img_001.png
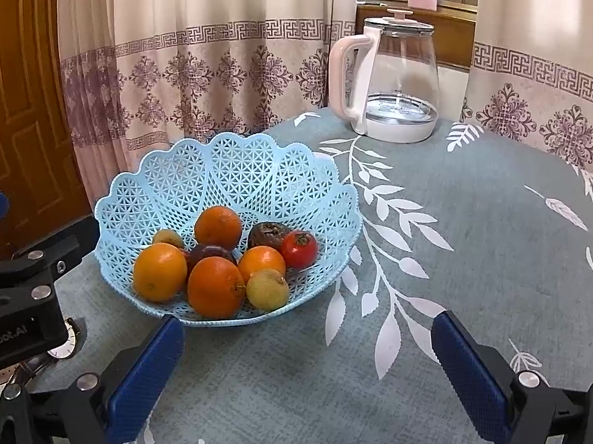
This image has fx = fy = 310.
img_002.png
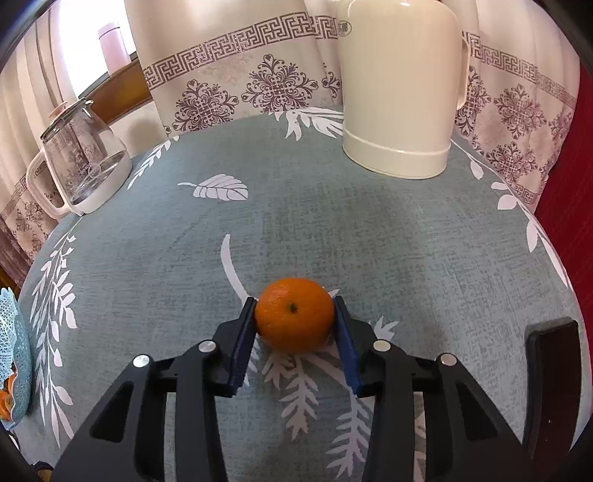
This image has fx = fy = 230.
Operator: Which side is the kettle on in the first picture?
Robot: right
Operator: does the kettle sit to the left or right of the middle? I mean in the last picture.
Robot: right
